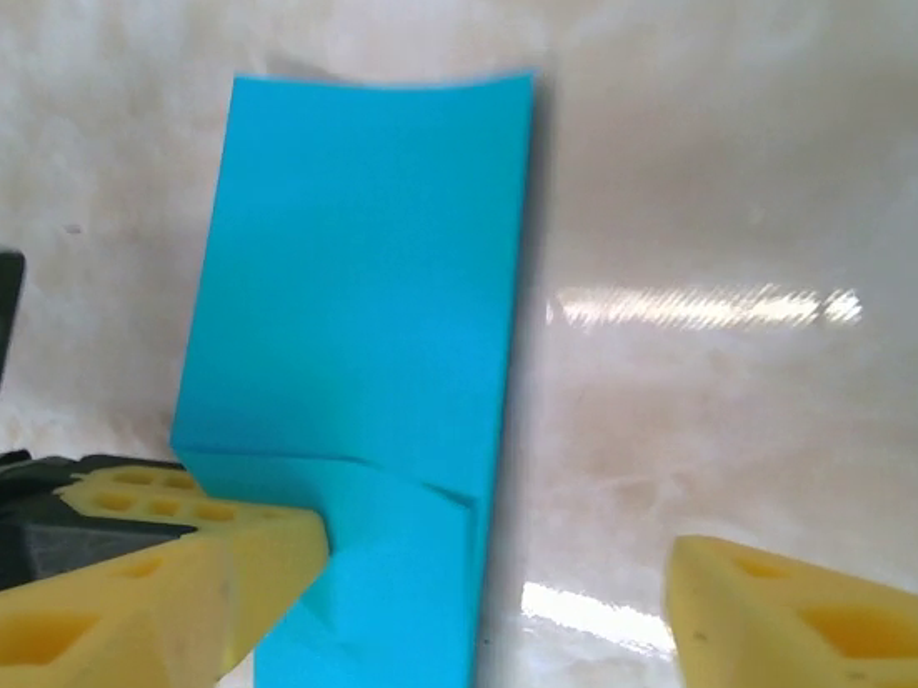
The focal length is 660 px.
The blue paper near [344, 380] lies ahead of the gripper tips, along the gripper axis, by 0.074m.
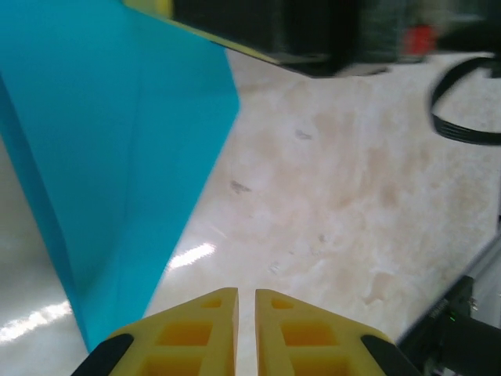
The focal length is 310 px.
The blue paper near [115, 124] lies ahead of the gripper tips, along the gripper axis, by 0.046m.
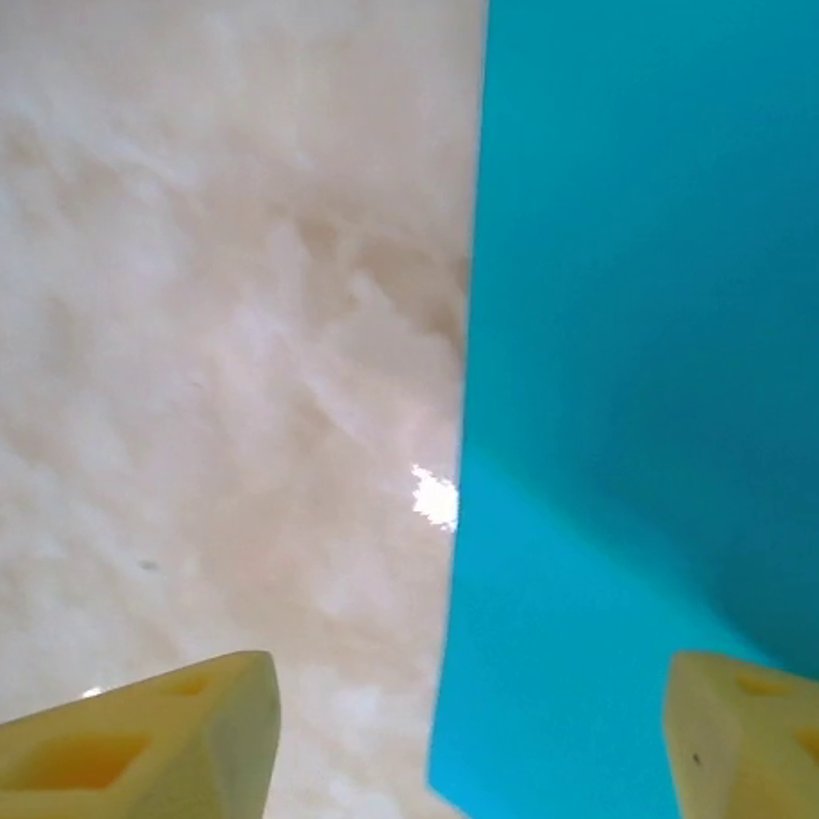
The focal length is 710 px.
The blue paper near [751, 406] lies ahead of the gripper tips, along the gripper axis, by 0.030m.
